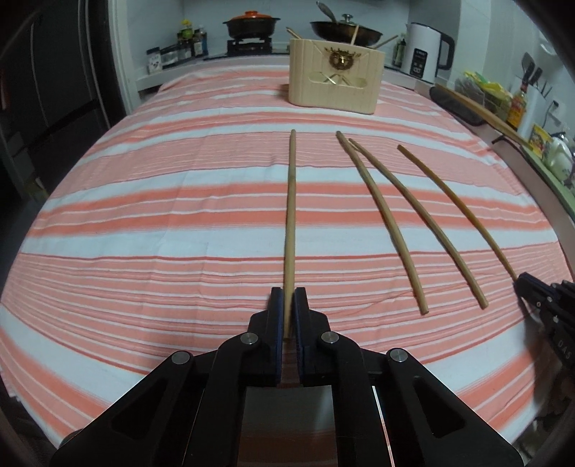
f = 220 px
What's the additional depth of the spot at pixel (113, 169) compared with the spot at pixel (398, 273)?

~8.3 cm

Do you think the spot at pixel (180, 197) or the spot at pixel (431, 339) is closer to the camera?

the spot at pixel (431, 339)

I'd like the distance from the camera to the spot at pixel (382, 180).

~20.2 cm

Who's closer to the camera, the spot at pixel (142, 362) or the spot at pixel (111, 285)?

the spot at pixel (142, 362)

